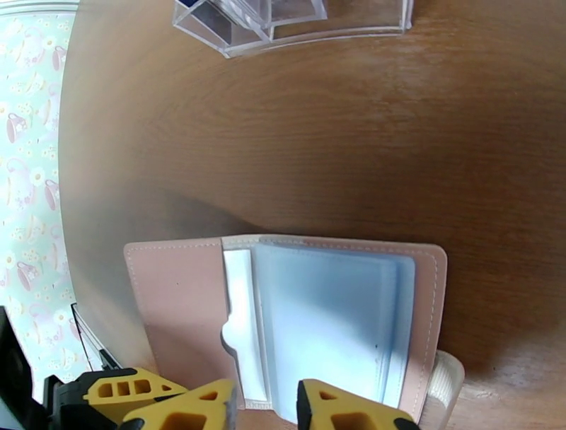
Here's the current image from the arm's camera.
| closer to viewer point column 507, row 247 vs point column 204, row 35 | Point column 507, row 247 |
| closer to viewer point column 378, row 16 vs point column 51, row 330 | Point column 378, row 16 |
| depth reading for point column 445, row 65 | 7.6 cm |
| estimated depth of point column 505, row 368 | 7.8 cm |
